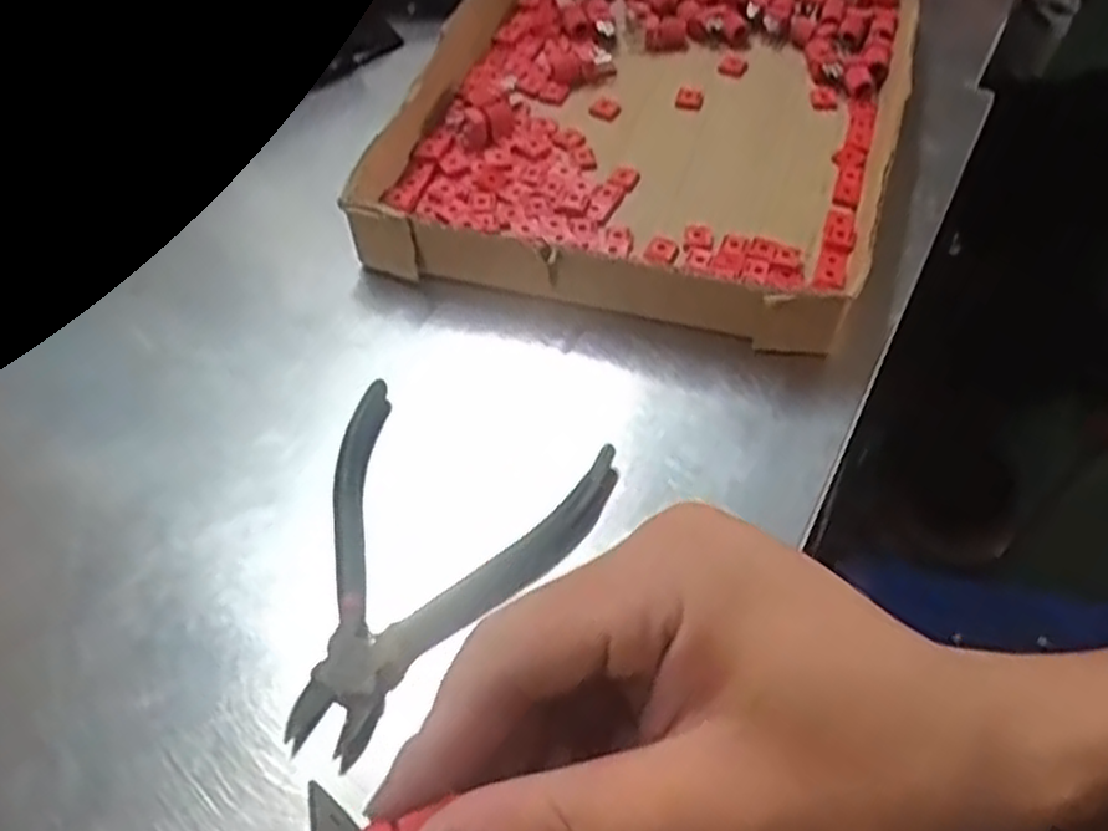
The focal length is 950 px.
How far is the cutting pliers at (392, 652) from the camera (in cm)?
33.8
